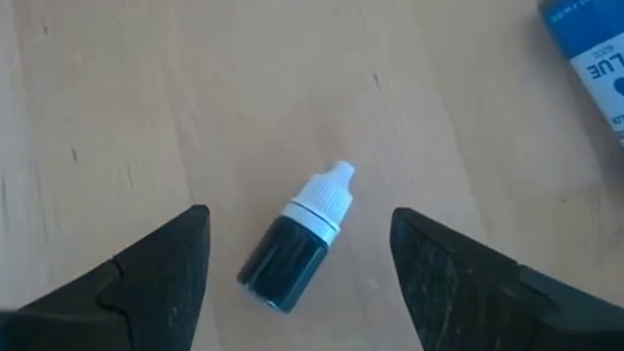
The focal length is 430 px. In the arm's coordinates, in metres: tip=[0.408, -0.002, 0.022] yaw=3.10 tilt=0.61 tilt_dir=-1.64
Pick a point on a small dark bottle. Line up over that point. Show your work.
Small dark bottle: at (288, 255)
Where the gripper would land: (299, 239)
Error right in the picture: about -0.003 m
Error up in the picture: about -0.004 m
Picture right, in the arm's axes = (cos(yaw), sin(yaw)) = (cos(3.10), sin(3.10)) = (-0.999, 0.042)
Picture up, in the arm's axes = (-sin(yaw), cos(yaw)) = (-0.042, -0.999)
Move = error right * picture right + error up * picture up = -0.003 * (-0.999, 0.042) + (-0.004) * (-0.042, -0.999) = (0.003, 0.004) m
Target = tip + move = (0.408, -0.002) + (0.003, 0.004) = (0.411, 0.002) m
Length of the move = sqrt(0.003^2 + 0.004^2) = 0.005 m
Lined up already (within 0.02 m)? 0.005 < 0.02, so yes
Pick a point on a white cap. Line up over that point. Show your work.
White cap: at (318, 207)
Where the gripper would land: (299, 239)
Error right in the picture: about 0.006 m
Error up in the picture: about 0.009 m
Picture right, in the arm's axes = (cos(yaw), sin(yaw)) = (cos(3.10), sin(3.10)) = (-0.999, 0.042)
Picture up, in the arm's axes = (-sin(yaw), cos(yaw)) = (-0.042, -0.999)
Move = error right * picture right + error up * picture up = 0.006 * (-0.999, 0.042) + 0.009 * (-0.042, -0.999) = (-0.006, -0.009) m
Target = tip + move = (0.408, -0.002) + (-0.006, -0.009) = (0.402, -0.011) m
Length of the move = sqrt((-0.006)^2 + (-0.009)^2) = 0.011 m
Lined up already (within 0.02 m)? 0.011 < 0.02, so yes
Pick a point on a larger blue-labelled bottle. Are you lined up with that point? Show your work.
Larger blue-labelled bottle: at (614, 11)
Where the gripper would land: (299, 239)
Error right in the picture: about 0.095 m
Error up in the picture: about 0.067 m
Picture right, in the arm's axes = (cos(yaw), sin(yaw)) = (cos(3.10), sin(3.10)) = (-0.999, 0.042)
Picture up, in the arm's axes = (-sin(yaw), cos(yaw)) = (-0.042, -0.999)
Move = error right * picture right + error up * picture up = 0.095 * (-0.999, 0.042) + 0.067 * (-0.042, -0.999) = (-0.098, -0.063) m
Target = tip + move = (0.408, -0.002) + (-0.098, -0.063) = (0.310, -0.065) m
Length of the move = sqrt((-0.098)^2 + (-0.063)^2) = 0.117 m
Lined up (within 0.02 m)? 0.117 >= 0.02, so no
